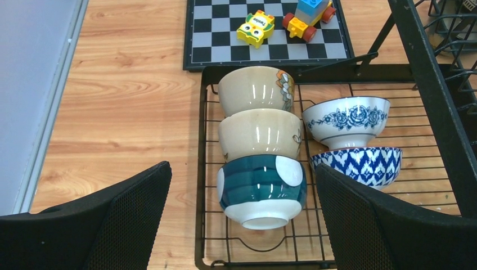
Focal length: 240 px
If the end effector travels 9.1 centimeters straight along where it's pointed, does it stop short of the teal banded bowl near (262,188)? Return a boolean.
False
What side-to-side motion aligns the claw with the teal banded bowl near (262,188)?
0.8 inches right
